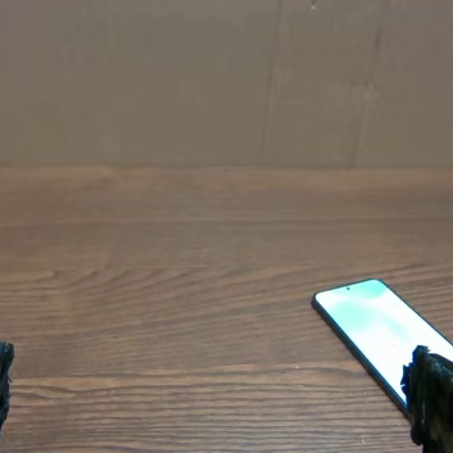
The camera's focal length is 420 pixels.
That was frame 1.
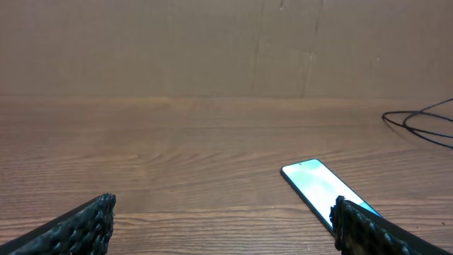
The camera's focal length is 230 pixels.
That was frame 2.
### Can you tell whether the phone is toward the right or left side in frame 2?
right

